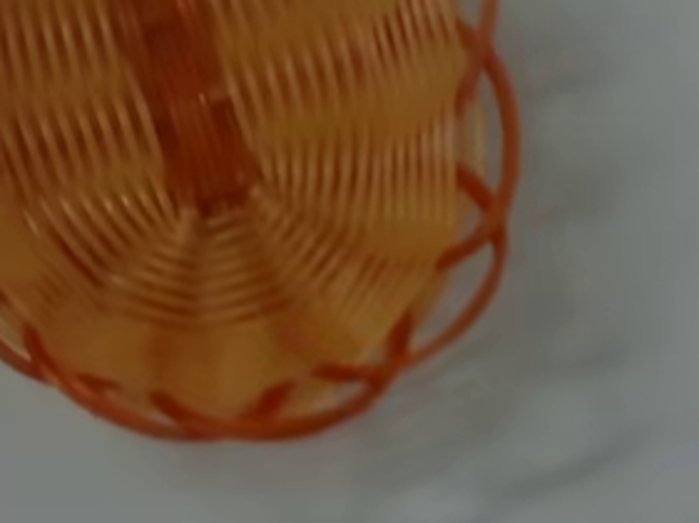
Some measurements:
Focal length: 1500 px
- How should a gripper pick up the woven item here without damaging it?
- Grip it gently by a sturdy part of its rim and avoid squeezing hard enough to bend the weave.
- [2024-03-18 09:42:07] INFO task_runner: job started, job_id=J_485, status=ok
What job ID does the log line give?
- J_485
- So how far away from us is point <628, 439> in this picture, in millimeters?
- 305 mm
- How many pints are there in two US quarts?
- Four pints
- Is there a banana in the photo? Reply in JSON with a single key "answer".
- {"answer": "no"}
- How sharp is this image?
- Quite blurry
